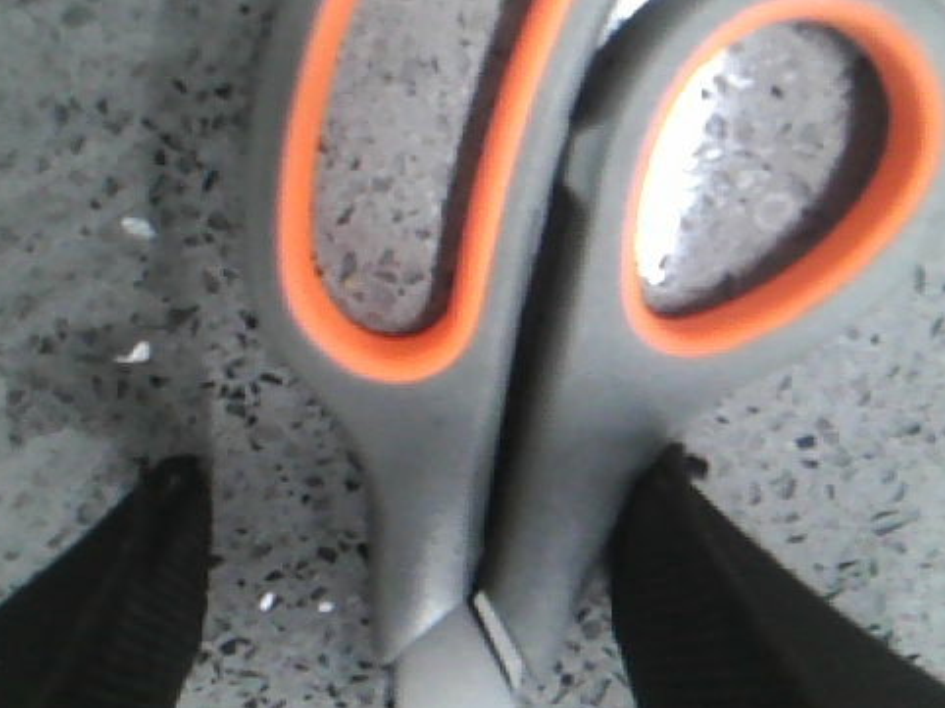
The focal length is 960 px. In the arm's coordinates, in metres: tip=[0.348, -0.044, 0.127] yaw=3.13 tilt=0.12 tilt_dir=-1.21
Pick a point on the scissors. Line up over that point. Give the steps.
Scissors: at (475, 601)
Where the gripper would land: (413, 529)
Offset right in the picture ≈ 0.008 m
Offset up in the picture ≈ -0.010 m
Picture right, in the arm's axes = (cos(yaw), sin(yaw)) = (cos(3.13), sin(3.13)) = (-1.000, 0.012)
Picture up, in the arm's axes = (-sin(yaw), cos(yaw)) = (-0.012, -1.000)
Move = offset right × picture right + offset up × picture up = 0.008 × (-1.000, 0.012) + (-0.010) × (-0.012, -1.000) = (-0.008, 0.010) m
Goal = tip + move = (0.348, -0.044) + (-0.008, 0.010) = (0.340, -0.034) m
Length of the move = √((-0.008)² + 0.010²) = 0.013 m
Lined up to begin with (within 0.02 m)? 0.013 < 0.02, so yes
